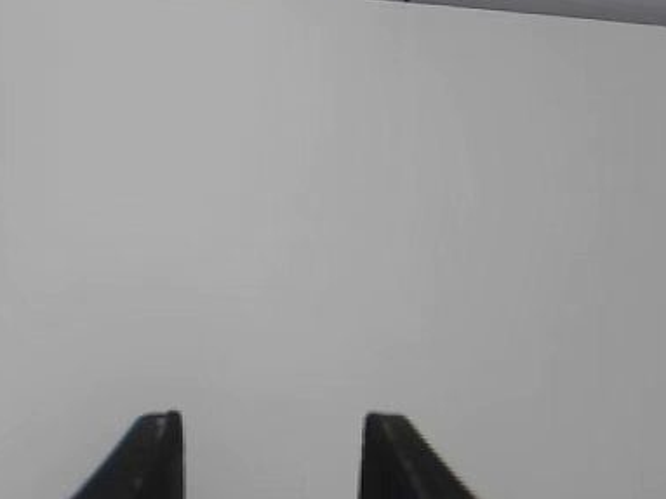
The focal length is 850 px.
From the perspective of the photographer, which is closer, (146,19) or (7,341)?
(7,341)

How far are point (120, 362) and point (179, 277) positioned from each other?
0.181ft

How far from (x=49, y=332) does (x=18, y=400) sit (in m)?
0.036

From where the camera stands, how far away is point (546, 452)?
1.168 ft

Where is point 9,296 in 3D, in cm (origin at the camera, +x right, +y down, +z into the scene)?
(-14.5, 2.1, 37.2)

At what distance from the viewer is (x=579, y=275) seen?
0.432 meters

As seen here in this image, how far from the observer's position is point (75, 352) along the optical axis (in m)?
0.356

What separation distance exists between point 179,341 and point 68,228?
0.290 ft

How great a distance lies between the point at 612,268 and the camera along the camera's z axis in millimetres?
438

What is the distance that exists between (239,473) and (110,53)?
0.979ft

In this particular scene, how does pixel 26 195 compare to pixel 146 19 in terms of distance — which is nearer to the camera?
pixel 26 195

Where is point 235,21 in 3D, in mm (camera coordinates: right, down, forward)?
(-64, -150, 559)

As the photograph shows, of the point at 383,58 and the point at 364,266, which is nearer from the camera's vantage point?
the point at 364,266

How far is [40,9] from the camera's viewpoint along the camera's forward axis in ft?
1.774

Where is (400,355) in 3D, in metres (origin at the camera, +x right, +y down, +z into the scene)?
(0.030, 0.047, 0.380)

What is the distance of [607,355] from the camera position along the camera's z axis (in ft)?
1.304

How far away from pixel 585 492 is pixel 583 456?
17 millimetres

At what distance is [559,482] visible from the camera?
1.138 ft

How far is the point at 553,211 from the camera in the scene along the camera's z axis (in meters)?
0.463

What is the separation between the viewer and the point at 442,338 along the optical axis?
15.38 inches

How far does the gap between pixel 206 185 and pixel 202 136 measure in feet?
0.136
